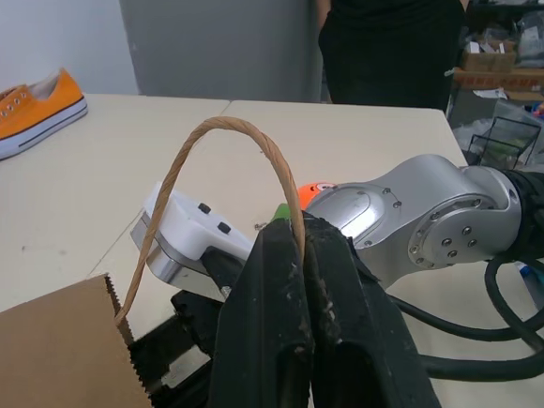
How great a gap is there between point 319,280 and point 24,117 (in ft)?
2.375

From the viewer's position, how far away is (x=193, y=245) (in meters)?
0.148

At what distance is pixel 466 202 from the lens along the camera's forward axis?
0.204 m

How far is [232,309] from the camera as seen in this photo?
64 mm

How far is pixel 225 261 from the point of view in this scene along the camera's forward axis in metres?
0.151

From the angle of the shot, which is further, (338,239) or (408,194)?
(408,194)

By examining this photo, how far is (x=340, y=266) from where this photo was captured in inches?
2.72

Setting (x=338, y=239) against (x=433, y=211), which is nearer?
(x=338, y=239)

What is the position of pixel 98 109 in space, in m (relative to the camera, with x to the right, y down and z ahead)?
(-0.346, -0.191, 0.743)

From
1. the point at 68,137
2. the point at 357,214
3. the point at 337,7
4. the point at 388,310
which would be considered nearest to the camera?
the point at 388,310

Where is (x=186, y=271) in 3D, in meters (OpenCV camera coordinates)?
(-0.034, 0.027, 0.152)

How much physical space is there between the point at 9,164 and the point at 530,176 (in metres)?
0.660

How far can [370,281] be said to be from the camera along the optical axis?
6.9 cm

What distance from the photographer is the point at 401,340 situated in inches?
2.38

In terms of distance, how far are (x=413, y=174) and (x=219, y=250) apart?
0.132 m

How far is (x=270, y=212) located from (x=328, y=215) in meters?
0.222

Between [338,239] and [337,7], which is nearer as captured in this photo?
[338,239]

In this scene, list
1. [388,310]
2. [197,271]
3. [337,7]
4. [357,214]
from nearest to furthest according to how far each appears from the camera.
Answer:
[388,310] < [197,271] < [357,214] < [337,7]

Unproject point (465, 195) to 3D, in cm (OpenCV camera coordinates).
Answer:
(10.5, -0.5, 20.2)

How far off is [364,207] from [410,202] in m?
0.026

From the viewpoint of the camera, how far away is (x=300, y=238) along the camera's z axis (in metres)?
0.077

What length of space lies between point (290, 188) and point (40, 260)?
15.63 inches

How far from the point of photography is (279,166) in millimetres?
86
